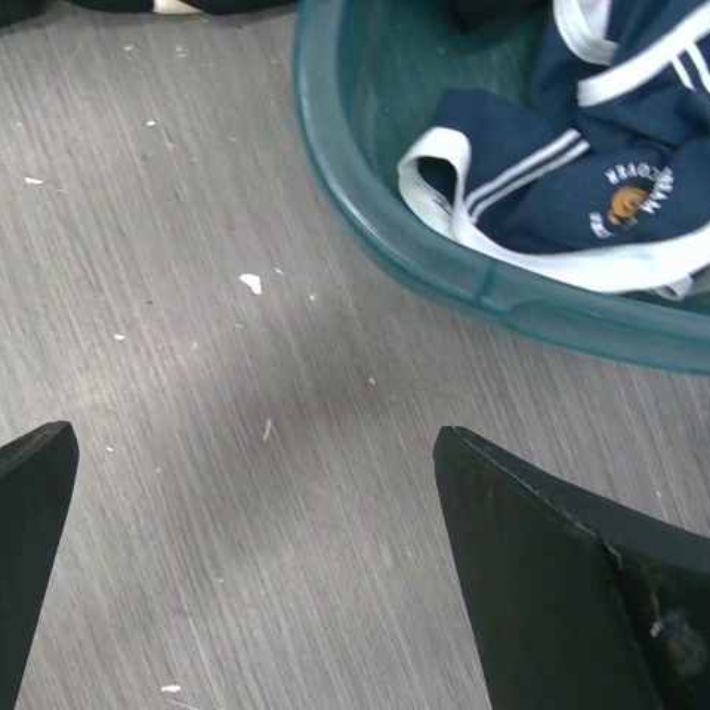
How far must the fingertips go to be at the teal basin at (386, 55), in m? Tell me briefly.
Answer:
About 0.207 m.
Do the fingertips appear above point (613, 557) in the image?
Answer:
Yes.
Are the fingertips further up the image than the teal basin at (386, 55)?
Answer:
No.
